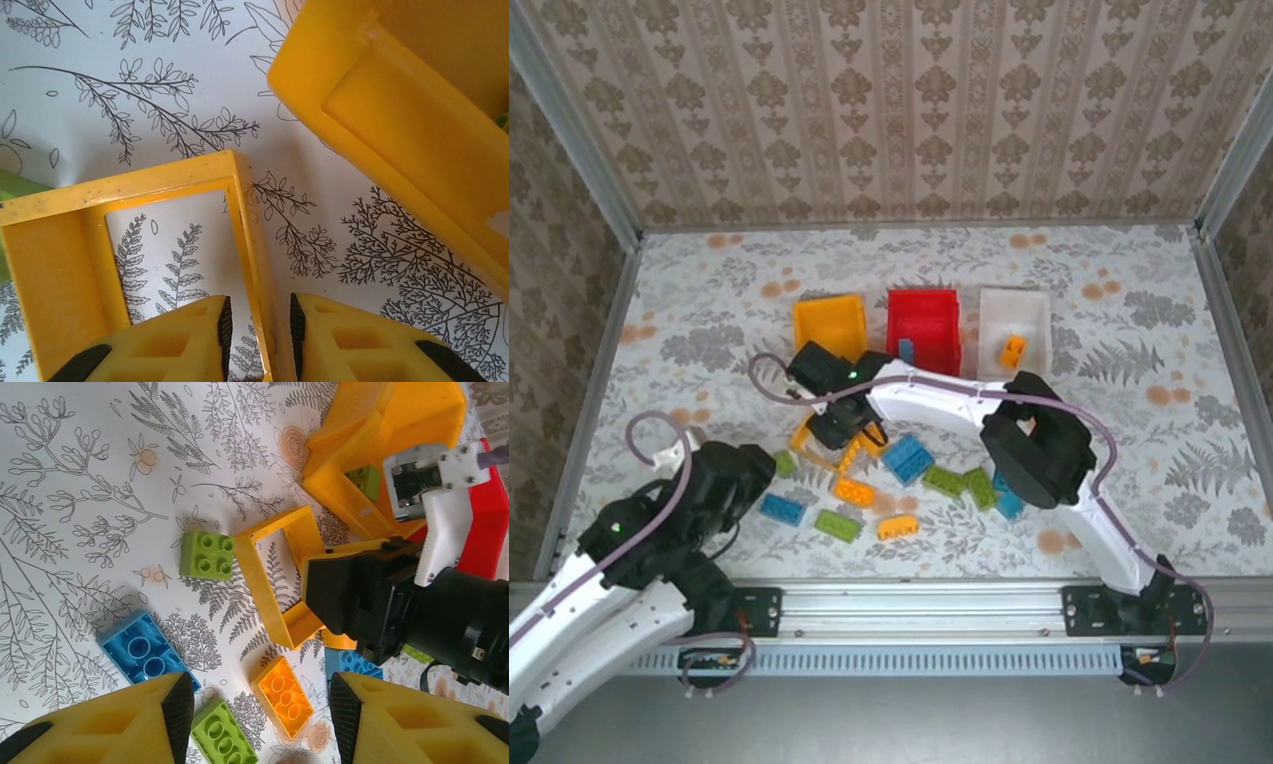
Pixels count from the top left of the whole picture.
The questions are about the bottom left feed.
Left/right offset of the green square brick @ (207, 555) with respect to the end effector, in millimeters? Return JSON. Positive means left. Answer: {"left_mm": 36}
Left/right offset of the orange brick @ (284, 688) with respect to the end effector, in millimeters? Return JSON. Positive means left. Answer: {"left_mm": -20}
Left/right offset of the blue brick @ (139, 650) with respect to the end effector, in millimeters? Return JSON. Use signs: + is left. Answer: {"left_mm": 72}
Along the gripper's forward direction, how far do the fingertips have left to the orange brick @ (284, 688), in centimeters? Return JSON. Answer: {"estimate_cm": 11.8}
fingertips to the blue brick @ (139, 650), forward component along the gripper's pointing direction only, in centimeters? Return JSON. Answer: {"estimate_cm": 7.6}
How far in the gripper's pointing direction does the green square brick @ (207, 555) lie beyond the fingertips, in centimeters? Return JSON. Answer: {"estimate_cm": 12.5}
